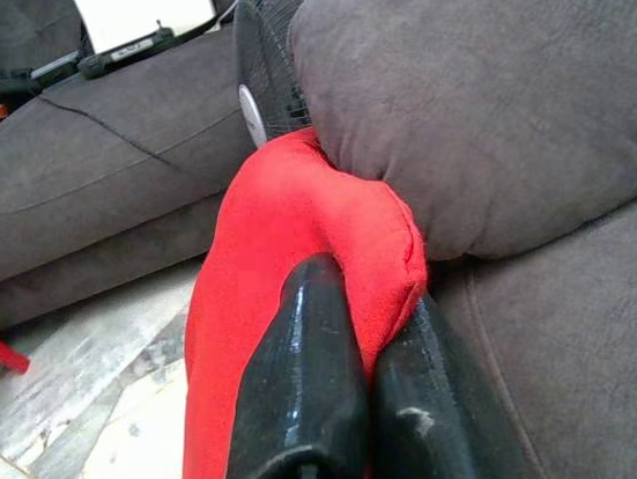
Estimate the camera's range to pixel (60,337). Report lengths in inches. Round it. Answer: Approximately 41 in.
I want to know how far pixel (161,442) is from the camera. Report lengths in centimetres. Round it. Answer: Roughly 77 cm.
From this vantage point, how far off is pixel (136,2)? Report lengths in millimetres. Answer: The camera is 1002 mm from pixel (136,2).
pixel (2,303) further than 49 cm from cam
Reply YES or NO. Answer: YES
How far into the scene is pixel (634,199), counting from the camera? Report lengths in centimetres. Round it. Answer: 25 cm.
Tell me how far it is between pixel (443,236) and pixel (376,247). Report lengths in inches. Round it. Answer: I get 7 in.
